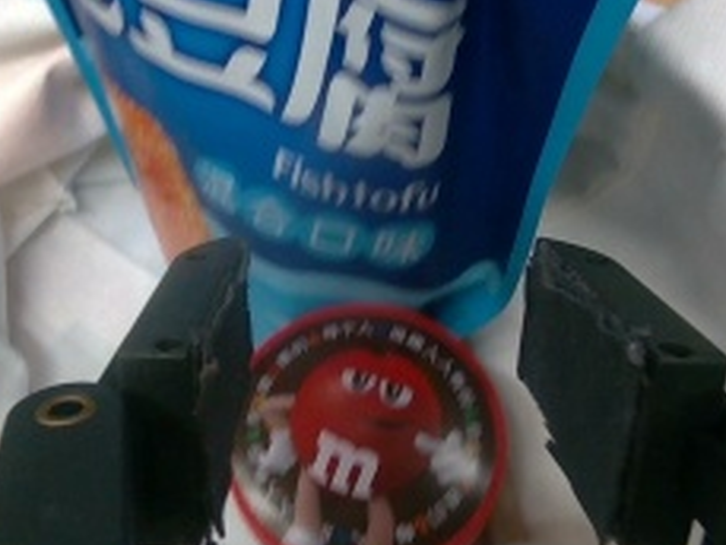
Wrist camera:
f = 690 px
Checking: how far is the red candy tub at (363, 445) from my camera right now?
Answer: 15.2 cm
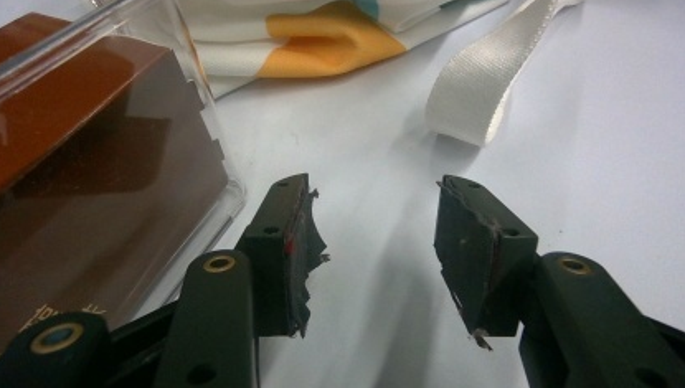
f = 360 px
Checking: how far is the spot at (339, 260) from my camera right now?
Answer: 12.1 cm
